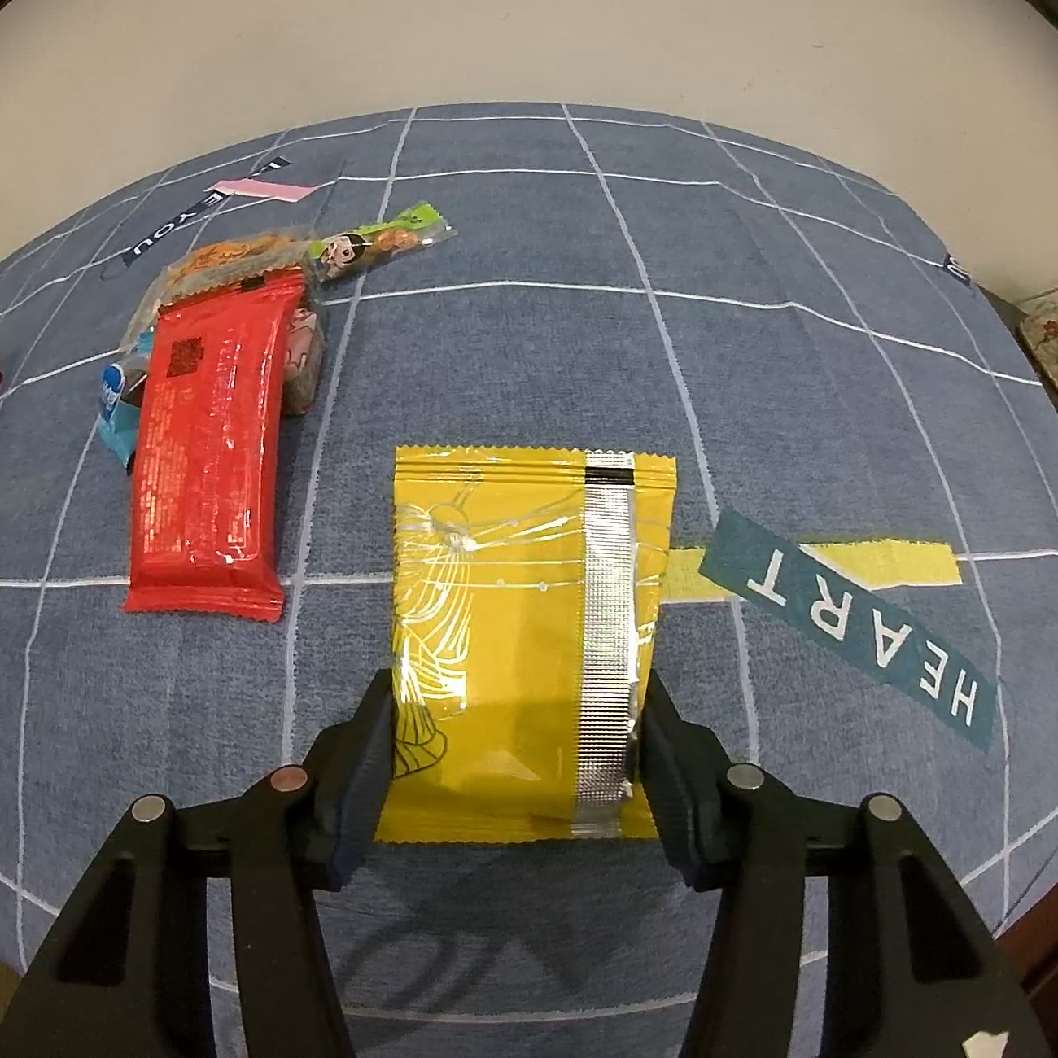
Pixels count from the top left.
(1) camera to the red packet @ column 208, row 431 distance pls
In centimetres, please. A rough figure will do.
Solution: roughly 13 centimetres
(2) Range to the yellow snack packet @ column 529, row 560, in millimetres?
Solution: roughly 115 millimetres
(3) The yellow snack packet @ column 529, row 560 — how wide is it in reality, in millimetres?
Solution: roughly 58 millimetres
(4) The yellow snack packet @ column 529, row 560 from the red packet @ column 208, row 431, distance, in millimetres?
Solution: roughly 103 millimetres
